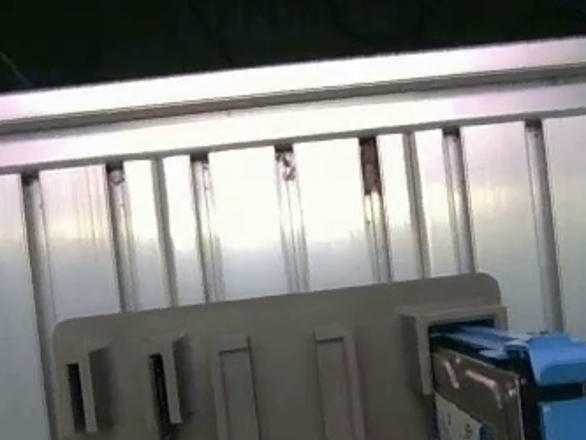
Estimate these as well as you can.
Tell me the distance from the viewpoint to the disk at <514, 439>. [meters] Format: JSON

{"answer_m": 0.176}

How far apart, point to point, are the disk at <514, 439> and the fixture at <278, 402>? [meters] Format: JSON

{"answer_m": 0.154}

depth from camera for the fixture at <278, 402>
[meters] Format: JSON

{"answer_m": 0.314}

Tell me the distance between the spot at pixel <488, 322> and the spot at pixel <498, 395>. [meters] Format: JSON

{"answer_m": 0.099}

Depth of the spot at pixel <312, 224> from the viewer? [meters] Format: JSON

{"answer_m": 0.331}

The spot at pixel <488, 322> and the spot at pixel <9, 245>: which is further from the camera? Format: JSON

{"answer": "spot at pixel <9, 245>"}

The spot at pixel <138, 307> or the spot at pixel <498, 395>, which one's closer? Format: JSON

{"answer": "spot at pixel <498, 395>"}

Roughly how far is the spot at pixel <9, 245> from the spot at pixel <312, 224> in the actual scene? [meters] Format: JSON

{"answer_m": 0.142}

